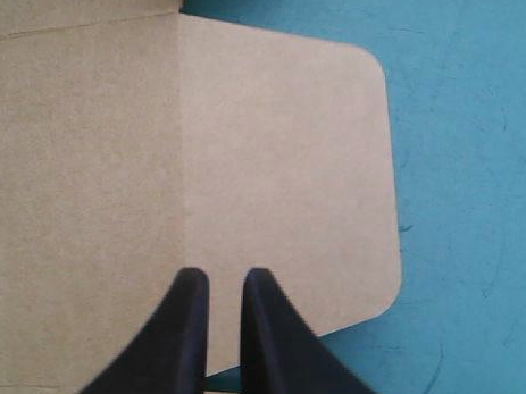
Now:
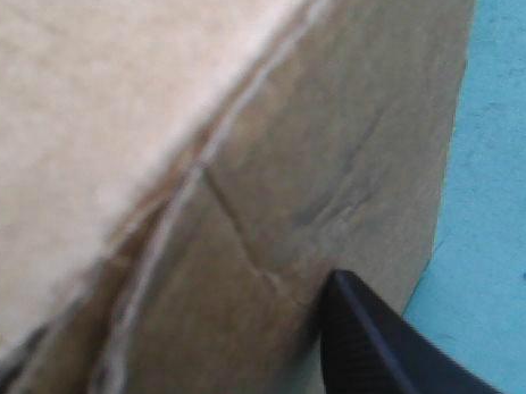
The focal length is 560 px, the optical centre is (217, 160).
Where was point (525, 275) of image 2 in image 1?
out of view
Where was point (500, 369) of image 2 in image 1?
[435, 5]
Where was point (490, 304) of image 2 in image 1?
out of view
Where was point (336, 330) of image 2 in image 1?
on the gripper
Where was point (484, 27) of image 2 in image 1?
out of view
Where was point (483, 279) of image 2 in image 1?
out of view
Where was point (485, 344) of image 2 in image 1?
out of view
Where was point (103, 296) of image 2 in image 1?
on the gripper
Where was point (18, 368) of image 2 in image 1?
on the gripper
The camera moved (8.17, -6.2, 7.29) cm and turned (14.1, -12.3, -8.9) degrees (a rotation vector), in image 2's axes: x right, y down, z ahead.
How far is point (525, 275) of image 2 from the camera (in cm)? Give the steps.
In image 1: out of view, so can't triangulate
Estimated depth ≈ 21.3 cm
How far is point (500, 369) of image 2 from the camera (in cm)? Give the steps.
In image 1: (435, 5)
Lens distortion: small
Corrected for the turn = (435, 5) rotated by (-14.1, 12.3, 8.9) degrees = (592, 185)
Shift in y = 185 - 369 = -184 px
Pixels from centre = 185 - 160 = 25 px
Depth = (focal length × move down - pixels from centre × move ahead) / shift = (560 × (-6.2) - 25 × 7.29) / (-184) = (-3472 - 182.25) / (-184) = -3654.25 / (-184) = 19.9 cm
